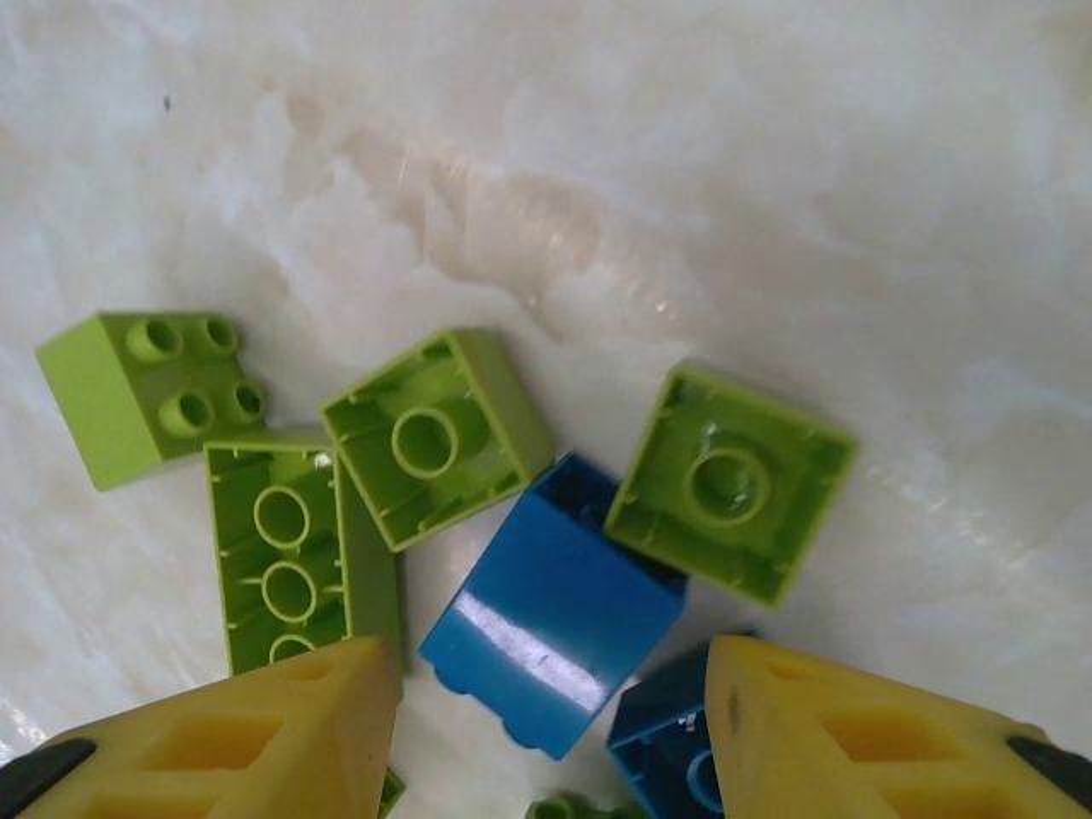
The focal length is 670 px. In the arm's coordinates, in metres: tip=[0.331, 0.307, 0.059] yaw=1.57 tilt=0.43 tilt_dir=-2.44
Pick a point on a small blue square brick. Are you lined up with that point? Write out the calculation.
Small blue square brick: at (558, 613)
Spot straight below the gripper: (580, 618)
Gap right in the image ≈ -0.004 m
Gap up in the image ≈ 0.000 m
Image right, in the arm's axes = (cos(yaw), sin(yaw)) = (cos(1.57), sin(1.57)) = (0.001, 1.000)
Image up, in the arm's axes = (-sin(yaw), cos(yaw)) = (-1.000, 0.001)
Move = gap right · image right + gap up · image up = -0.004 · (0.001, 1.000) + 0.000 · (-1.000, 0.001) = (0.000, -0.004) m
Goal = tip + move = (0.331, 0.307) + (0.000, -0.004) = (0.331, 0.303) m
Distance to move = √(0.000² + (-0.004)²) = 0.004 m
Lined up (within 0.02 m)? 0.004 < 0.02, so yes
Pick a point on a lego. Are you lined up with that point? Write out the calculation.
Lego: at (149, 384)
Spot straight below the gripper: (580, 618)
Gap right in the image ≈ -0.088 m
Gap up in the image ≈ 0.036 m
Image right, in the arm's axes = (cos(yaw), sin(yaw)) = (cos(1.57), sin(1.57)) = (0.001, 1.000)
Image up, in the arm's axes = (-sin(yaw), cos(yaw)) = (-1.000, 0.001)
Move = gap right · image right + gap up · image up = -0.088 · (0.001, 1.000) + 0.036 · (-1.000, 0.001) = (-0.036, -0.088) m
Goal = tip + move = (0.331, 0.307) + (-0.036, -0.088) = (0.295, 0.219) m
Distance to move = √((-0.036)² + (-0.088)²) = 0.095 m
Lined up (within 0.02 m)? 0.095 ≥ 0.02, so no
